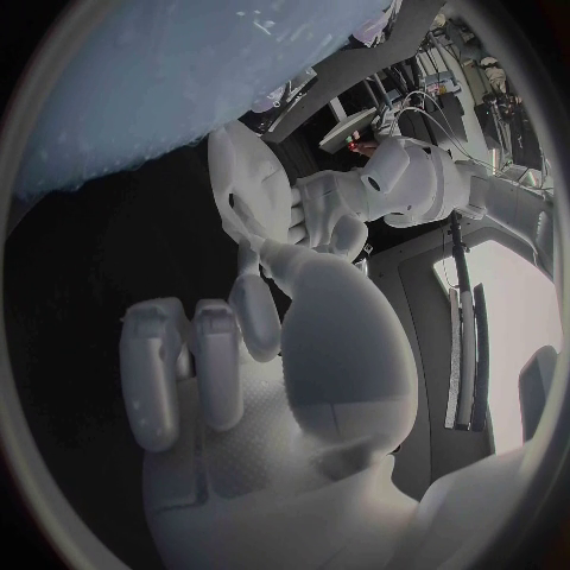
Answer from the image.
the depth at the point at (151, 289)?
[A] 400 mm [B] 283 mm
Answer: A
